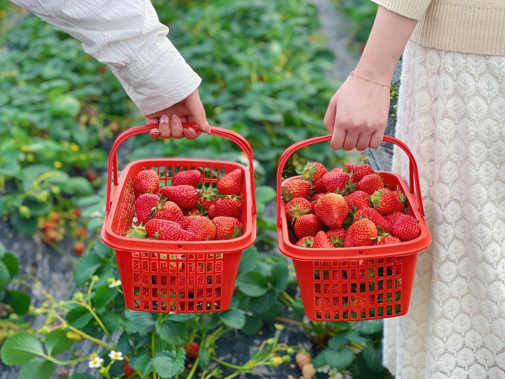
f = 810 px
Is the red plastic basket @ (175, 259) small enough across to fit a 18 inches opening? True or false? true
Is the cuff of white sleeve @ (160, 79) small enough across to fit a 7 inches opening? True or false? true
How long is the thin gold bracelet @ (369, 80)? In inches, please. 2.1 inches
